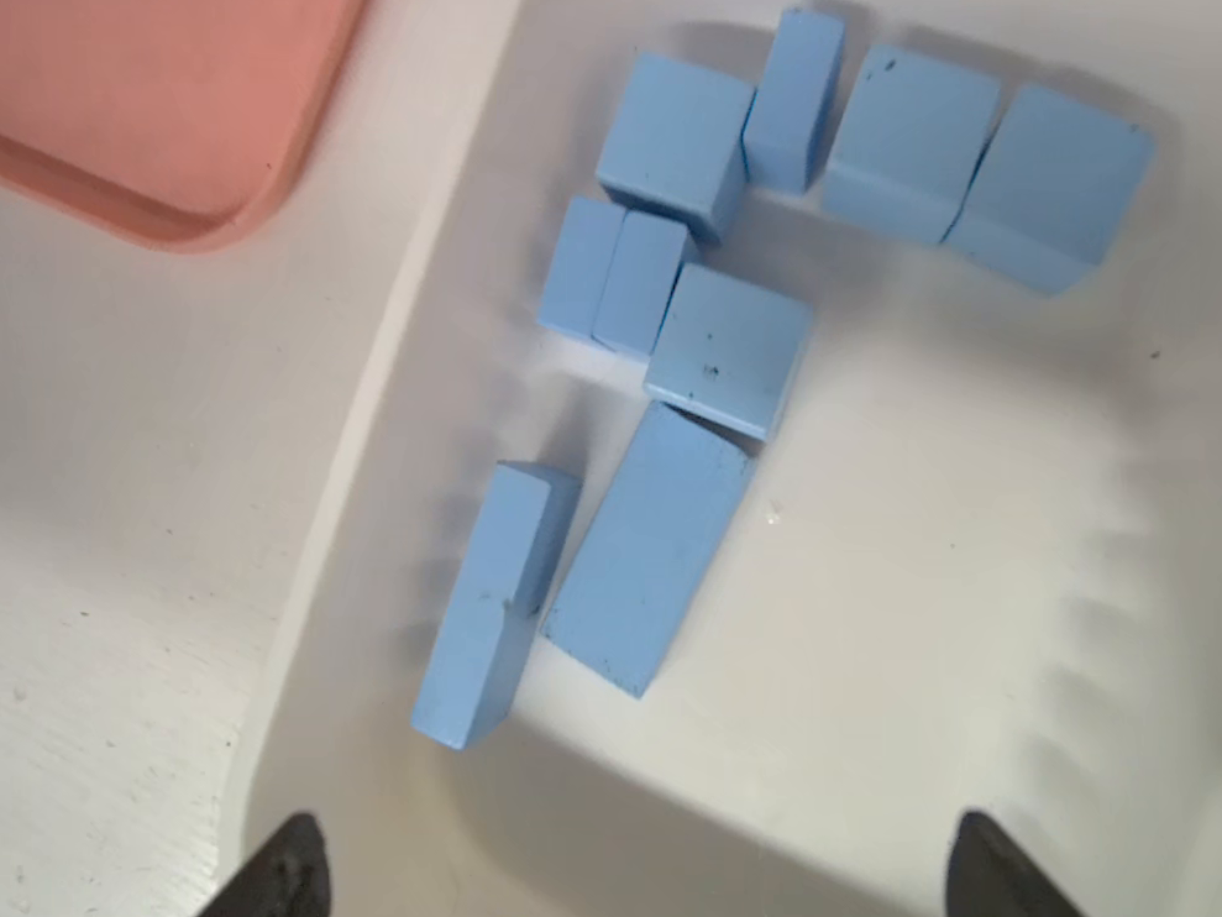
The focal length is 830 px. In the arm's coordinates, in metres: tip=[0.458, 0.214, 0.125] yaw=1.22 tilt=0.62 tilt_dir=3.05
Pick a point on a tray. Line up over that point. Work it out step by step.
Tray: at (995, 614)
Where the gripper would land: (724, 665)
Error right in the picture ≈ 0.064 m
Error up in the picture ≈ 0.013 m
Picture right, in the arm's axes = (cos(yaw), sin(yaw)) = (cos(1.22), sin(1.22)) = (0.344, 0.939)
Picture up, in the arm's axes = (-sin(yaw), cos(yaw)) = (-0.939, 0.344)
Move = error right · picture right + error up · picture up = 0.064 · (0.344, 0.939) + 0.013 · (-0.939, 0.344) = (0.010, 0.065) m
New position = tip + move = (0.458, 0.214) + (0.010, 0.065) = (0.468, 0.279) m
Length of the move = √(0.010² + 0.065²) = 0.066 m
Lined up to begin with (within 0.02 m)? 0.066 ≥ 0.02, so no
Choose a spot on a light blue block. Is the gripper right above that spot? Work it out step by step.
Light blue block: at (674, 496)
Where the gripper would land: (724, 665)
Error right in the picture ≈ -0.010 m
Error up in the picture ≈ 0.039 m
Picture right, in the arm's axes = (cos(yaw), sin(yaw)) = (cos(1.22), sin(1.22)) = (0.344, 0.939)
Picture up, in the arm's axes = (-sin(yaw), cos(yaw)) = (-0.939, 0.344)
Move = error right · picture right + error up · picture up = -0.010 · (0.344, 0.939) + 0.039 · (-0.939, 0.344) = (-0.040, 0.004) m
New position = tip + move = (0.458, 0.214) + (-0.040, 0.004) = (0.418, 0.218) m
Length of the move = √((-0.040)² + 0.004²) = 0.040 m
Lined up (within 0.02 m)? 0.040 ≥ 0.02, so no
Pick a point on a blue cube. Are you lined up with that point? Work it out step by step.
Blue cube: at (921, 109)
Where the gripper would land: (724, 665)
Error right in the picture ≈ 0.047 m
Error up in the picture ≈ 0.117 m
Picture right, in the arm's axes = (cos(yaw), sin(yaw)) = (cos(1.22), sin(1.22)) = (0.344, 0.939)
Picture up, in the arm's axes = (-sin(yaw), cos(yaw)) = (-0.939, 0.344)
Move = error right · picture right + error up · picture up = 0.047 · (0.344, 0.939) + 0.117 · (-0.939, 0.344) = (-0.094, 0.084) m
New position = tip + move = (0.458, 0.214) + (-0.094, 0.084) = (0.364, 0.298) m
Length of the move = √((-0.094)² + 0.084²) = 0.126 m
Lined up (within 0.02 m)? 0.126 ≥ 0.02, so no
